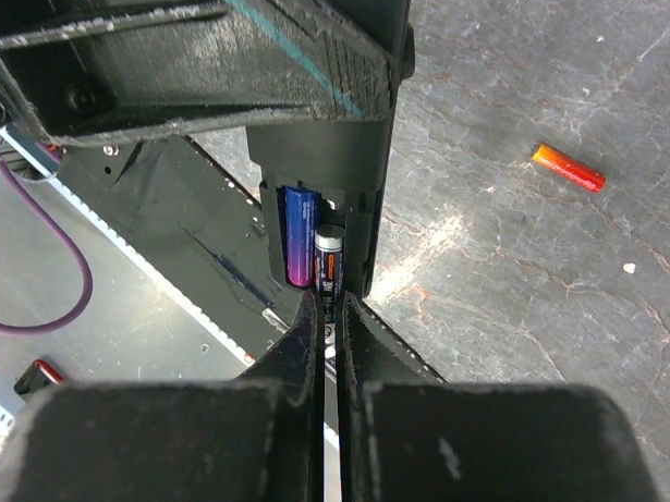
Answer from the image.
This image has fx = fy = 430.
Compare the depth of the spot at 38,301 and the spot at 186,5; which is closer to the camera?
The spot at 186,5
Work out whether the spot at 654,109 or the spot at 279,276 is the more distant one.
The spot at 654,109
how far away is the spot at 653,92 from the camera in this shot
~22.5 cm
depth of the spot at 144,95
~10.1 cm
How far off is the spot at 407,2 from whoever took this picture?
~8.2 cm
How far is it from the spot at 279,276 over to the spot at 38,301?
~40.8 cm
